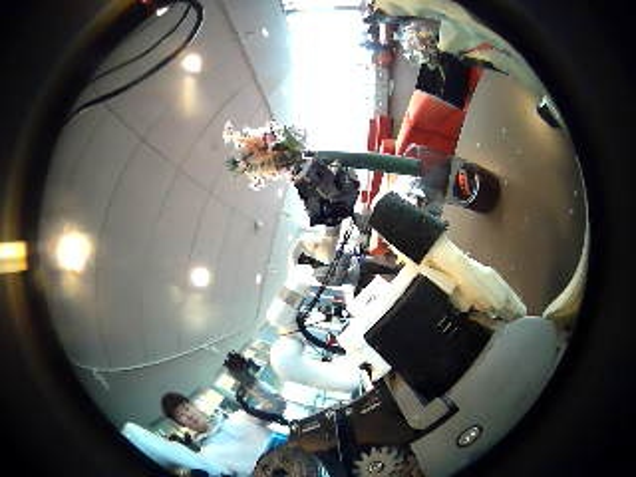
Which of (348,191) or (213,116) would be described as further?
(213,116)

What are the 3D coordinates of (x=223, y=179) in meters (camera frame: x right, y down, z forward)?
(-1.454, -0.891, 2.125)

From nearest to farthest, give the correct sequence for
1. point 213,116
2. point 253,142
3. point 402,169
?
point 402,169 < point 253,142 < point 213,116

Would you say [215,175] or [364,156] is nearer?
[364,156]

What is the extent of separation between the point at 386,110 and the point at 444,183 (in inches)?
212.13

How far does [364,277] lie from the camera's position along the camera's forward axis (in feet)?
5.101

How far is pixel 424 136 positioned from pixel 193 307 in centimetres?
358.9

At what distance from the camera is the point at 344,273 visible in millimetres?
1471

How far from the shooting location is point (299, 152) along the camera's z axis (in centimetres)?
37.2

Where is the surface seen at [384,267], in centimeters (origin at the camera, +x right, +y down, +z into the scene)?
(78.8, 36.0, 154.4)

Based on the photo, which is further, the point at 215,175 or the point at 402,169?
the point at 215,175

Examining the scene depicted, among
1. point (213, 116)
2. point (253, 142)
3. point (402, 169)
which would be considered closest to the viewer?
point (402, 169)

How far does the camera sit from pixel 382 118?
323.4 centimetres

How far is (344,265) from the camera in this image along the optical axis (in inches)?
57.84

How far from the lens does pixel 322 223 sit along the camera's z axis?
0.470m

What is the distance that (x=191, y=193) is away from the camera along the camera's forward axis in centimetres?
162.0

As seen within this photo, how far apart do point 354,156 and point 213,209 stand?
241.2cm

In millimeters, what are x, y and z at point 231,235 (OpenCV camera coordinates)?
(-1495, 13, 2539)

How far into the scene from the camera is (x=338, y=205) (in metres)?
0.430

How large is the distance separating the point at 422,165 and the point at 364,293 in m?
0.272

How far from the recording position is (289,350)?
1.266 ft

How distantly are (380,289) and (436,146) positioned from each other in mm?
1673

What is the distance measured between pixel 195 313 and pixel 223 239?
1.316 meters
